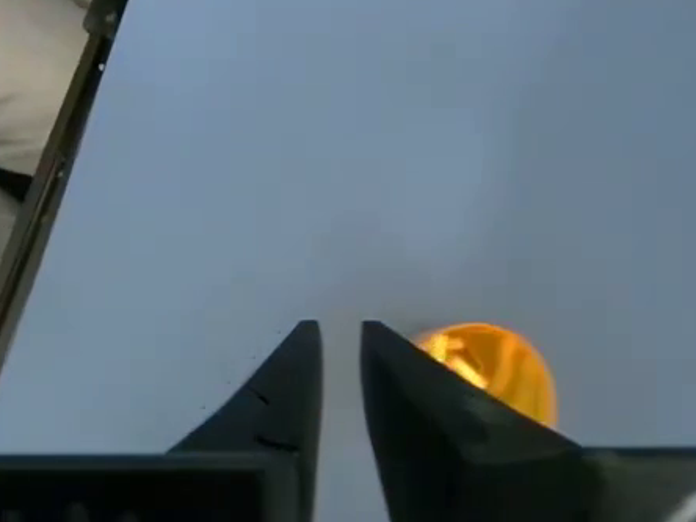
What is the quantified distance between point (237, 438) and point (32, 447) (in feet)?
0.637

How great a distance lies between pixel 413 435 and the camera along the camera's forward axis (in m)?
0.073

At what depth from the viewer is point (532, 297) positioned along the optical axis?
21.4 cm

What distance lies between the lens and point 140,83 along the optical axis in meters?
0.222

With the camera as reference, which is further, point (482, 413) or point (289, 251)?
point (289, 251)

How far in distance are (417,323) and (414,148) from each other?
74 mm

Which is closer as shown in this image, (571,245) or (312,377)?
(312,377)

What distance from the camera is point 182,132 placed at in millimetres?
219

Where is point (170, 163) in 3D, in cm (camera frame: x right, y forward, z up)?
(-7.8, 21.8, 4.3)

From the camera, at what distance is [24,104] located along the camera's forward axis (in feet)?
1.469

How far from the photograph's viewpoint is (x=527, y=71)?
0.227 metres

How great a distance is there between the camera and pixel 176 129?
22.0cm

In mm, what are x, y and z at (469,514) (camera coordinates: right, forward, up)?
(13, 57, -28)

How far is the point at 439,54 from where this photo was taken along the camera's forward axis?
0.744 ft

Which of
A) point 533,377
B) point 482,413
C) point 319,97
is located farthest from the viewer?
point 319,97

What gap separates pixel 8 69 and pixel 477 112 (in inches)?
16.65

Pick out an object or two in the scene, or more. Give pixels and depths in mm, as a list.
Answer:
- orange bottle [491, 369]: 204 mm

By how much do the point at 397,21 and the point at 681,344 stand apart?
0.585 feet
